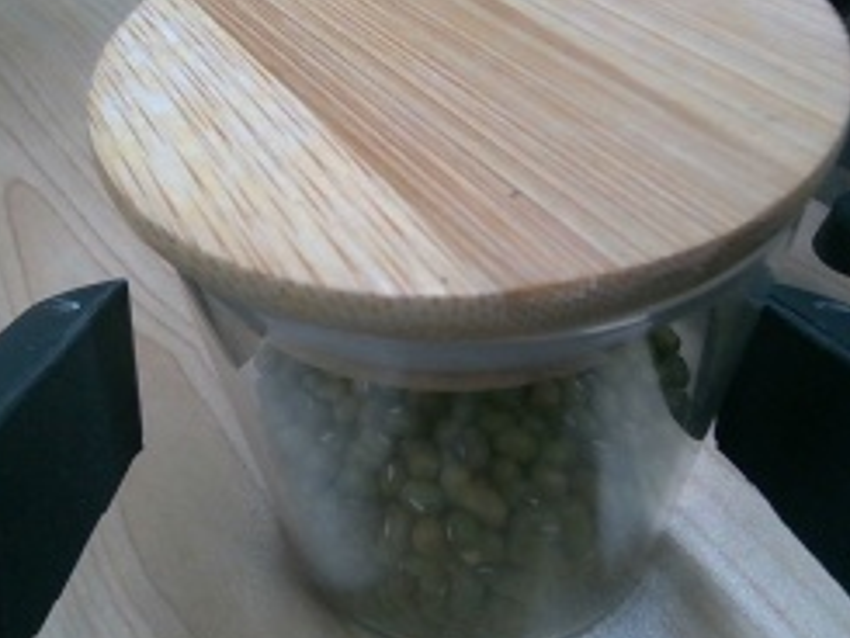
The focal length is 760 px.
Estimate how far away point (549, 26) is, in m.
0.092
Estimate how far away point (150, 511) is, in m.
0.138
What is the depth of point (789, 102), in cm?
7.7
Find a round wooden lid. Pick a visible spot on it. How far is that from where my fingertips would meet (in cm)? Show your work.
Where the fingertips would meet: pixel (426, 314), depth ≈ 11.2 cm
Round wooden lid: pixel (473, 105), depth ≈ 8.3 cm
Ahead = object depth - fingertip depth = 8.3 - 11.2 = -2.9 cm
Right of the fingertips ≈ 0.3 cm
Down from the fingertips ≈ -2.5 cm
Straight-line distance = sqrt(ahead^2 + right^2 + down^2) = sqrt((-2.9)^2 + 0.3^2 + (-2.5)^2) = 3.8 cm
